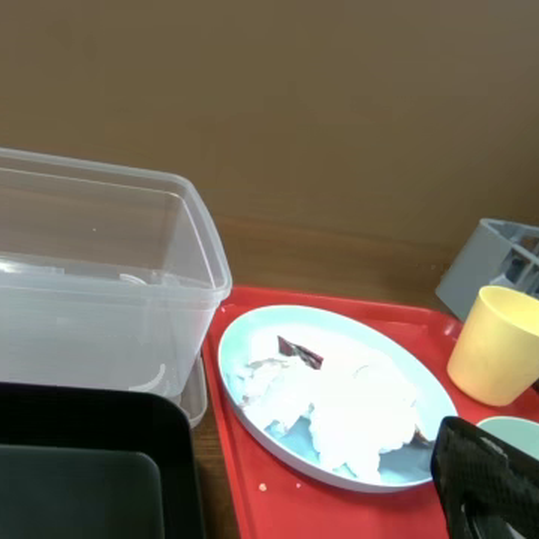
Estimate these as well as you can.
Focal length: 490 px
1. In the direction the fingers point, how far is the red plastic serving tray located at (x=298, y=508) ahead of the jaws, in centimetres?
12.5
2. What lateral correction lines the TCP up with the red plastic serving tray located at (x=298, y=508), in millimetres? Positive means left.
-58
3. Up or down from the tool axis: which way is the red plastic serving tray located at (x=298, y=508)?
down
